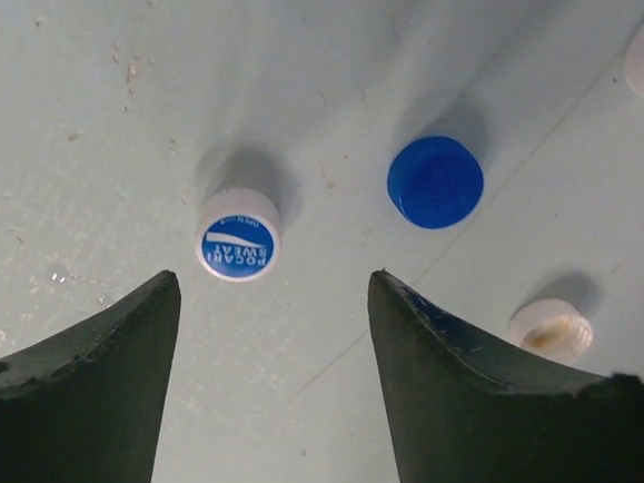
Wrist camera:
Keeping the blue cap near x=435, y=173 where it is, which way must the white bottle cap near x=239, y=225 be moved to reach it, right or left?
Right.
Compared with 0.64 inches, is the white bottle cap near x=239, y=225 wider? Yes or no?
Yes.
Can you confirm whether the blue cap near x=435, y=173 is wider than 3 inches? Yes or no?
No.
